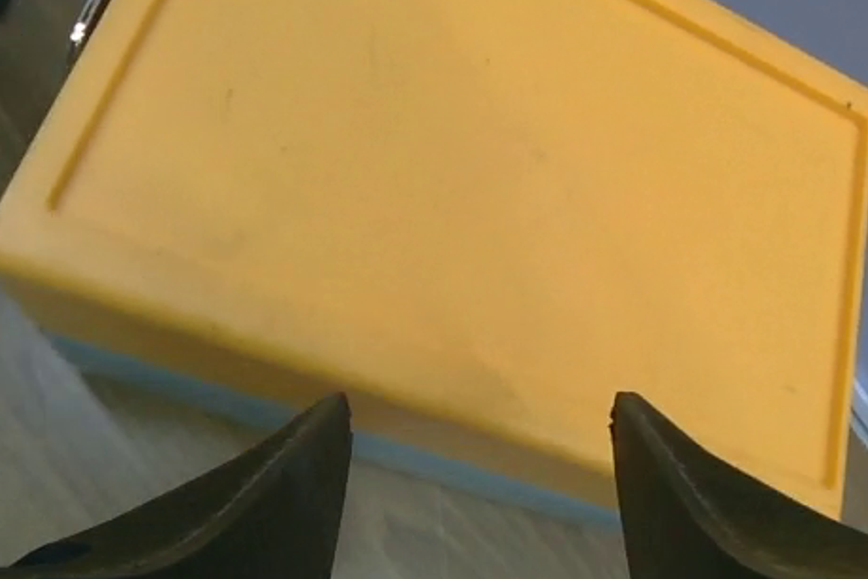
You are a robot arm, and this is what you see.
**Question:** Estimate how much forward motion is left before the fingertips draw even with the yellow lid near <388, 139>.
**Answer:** 7.9 centimeters in the pointing direction.

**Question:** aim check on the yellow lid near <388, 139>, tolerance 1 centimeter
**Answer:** No.

